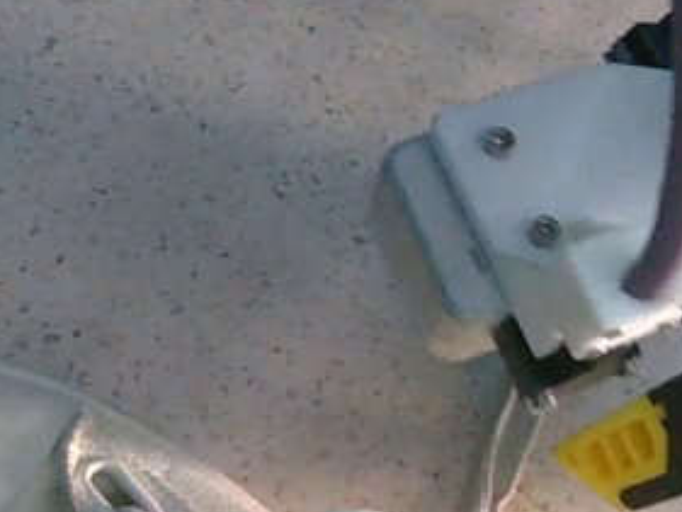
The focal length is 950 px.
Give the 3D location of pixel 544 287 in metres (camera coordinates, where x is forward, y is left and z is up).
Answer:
(0.172, -0.036, -0.006)

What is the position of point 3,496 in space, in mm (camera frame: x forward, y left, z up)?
(188, 70, -50)

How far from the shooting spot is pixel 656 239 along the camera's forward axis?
0.16m

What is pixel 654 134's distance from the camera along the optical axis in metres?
0.19

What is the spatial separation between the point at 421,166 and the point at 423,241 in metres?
0.01

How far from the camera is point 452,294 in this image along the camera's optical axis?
17.3 cm

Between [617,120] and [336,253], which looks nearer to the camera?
[617,120]

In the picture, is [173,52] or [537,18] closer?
[173,52]

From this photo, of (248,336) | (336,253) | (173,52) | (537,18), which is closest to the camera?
(248,336)

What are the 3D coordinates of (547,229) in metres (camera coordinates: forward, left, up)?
(0.179, -0.038, 0.004)

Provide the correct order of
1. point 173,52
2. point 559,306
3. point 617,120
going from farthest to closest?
point 173,52 → point 617,120 → point 559,306

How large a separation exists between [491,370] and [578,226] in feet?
0.48

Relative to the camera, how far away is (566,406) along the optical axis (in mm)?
317

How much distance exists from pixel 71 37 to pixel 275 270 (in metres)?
0.12

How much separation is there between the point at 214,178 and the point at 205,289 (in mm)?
46

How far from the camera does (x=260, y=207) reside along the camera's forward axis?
324 millimetres

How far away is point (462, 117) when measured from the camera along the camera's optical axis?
187 mm

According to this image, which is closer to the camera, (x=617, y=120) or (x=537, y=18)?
(x=617, y=120)

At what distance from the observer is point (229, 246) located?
1.017 ft

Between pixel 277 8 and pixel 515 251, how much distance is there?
0.24m

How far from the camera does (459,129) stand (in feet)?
0.61

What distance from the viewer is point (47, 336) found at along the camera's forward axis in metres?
0.27
